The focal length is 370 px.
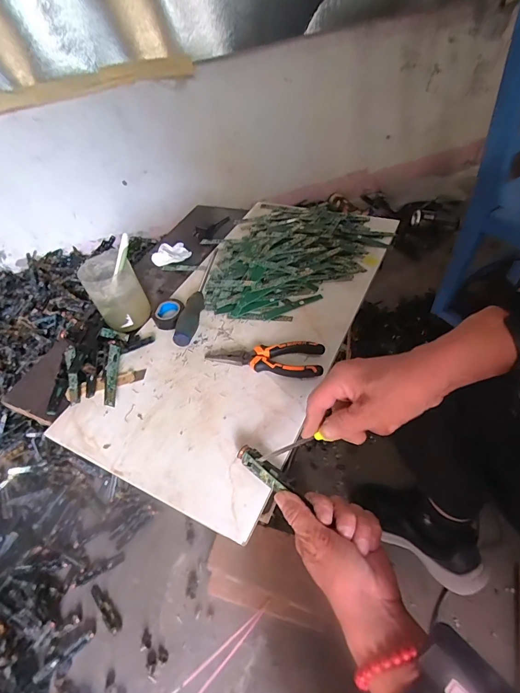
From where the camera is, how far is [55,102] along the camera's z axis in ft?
3.32

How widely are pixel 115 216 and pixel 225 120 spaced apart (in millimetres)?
504

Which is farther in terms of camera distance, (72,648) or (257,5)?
(257,5)

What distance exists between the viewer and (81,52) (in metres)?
0.97

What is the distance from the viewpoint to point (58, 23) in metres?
0.93

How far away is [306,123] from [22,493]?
4.071 feet

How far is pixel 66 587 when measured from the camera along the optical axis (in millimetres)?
734

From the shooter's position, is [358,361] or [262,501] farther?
[262,501]

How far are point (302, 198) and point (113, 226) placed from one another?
27.05 inches

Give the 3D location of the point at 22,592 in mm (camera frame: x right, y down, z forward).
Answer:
(-447, 464, 695)

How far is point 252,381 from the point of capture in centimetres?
48.0

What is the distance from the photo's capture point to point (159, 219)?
1.36 m

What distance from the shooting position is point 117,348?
52.2cm

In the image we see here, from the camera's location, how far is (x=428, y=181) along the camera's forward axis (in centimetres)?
122.4

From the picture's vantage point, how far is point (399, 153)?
1.25 m

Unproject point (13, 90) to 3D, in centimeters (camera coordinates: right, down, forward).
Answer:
(-66.6, -69.0, 99.5)

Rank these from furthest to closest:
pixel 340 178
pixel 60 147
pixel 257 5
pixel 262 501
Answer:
pixel 340 178
pixel 60 147
pixel 257 5
pixel 262 501

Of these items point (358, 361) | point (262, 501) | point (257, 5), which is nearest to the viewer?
point (358, 361)

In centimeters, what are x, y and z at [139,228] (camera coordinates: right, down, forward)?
(-44.8, -43.6, 137.0)

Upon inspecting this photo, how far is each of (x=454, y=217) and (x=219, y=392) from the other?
41.20 inches

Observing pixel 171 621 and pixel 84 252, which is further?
pixel 84 252

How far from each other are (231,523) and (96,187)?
1215 millimetres

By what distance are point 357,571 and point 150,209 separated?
1.31 metres
